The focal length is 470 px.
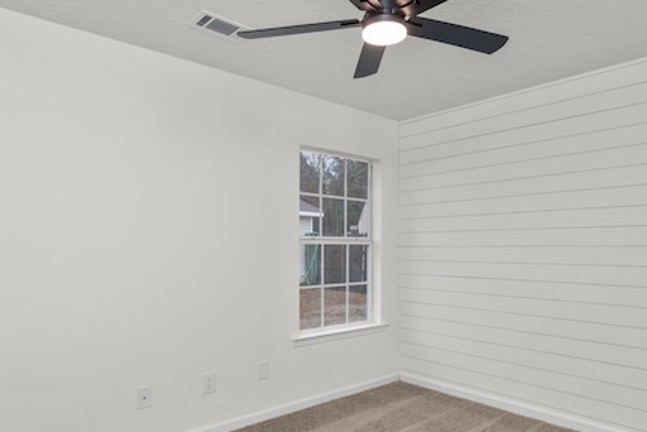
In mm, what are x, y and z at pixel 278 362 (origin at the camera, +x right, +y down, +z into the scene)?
(-338, 1130, 3584)

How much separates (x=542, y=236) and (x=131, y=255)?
286 cm

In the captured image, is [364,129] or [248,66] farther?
[364,129]

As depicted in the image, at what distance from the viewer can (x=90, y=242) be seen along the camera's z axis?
2871mm

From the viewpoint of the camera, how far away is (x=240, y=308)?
135 inches

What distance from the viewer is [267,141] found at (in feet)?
11.9

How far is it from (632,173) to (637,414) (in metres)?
1.59

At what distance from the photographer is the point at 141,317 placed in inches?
118

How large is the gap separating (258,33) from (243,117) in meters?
1.44

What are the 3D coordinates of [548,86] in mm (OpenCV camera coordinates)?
(1688, -969, 3411)

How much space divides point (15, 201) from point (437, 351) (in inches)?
129

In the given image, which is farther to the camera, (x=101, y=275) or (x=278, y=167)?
(x=278, y=167)

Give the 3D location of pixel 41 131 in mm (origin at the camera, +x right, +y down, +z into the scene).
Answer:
(-1522, -452, 2767)

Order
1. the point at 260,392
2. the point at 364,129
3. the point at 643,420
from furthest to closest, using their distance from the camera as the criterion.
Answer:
the point at 364,129, the point at 260,392, the point at 643,420

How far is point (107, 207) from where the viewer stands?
2.94m

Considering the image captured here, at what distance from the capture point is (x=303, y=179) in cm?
398

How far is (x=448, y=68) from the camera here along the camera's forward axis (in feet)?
10.5

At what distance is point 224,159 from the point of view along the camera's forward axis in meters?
3.41

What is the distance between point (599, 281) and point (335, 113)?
8.07 feet

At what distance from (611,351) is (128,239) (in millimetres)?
3235

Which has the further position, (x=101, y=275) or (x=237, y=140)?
(x=237, y=140)

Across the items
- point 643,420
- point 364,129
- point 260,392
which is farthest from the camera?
point 364,129

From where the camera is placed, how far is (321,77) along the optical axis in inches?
136
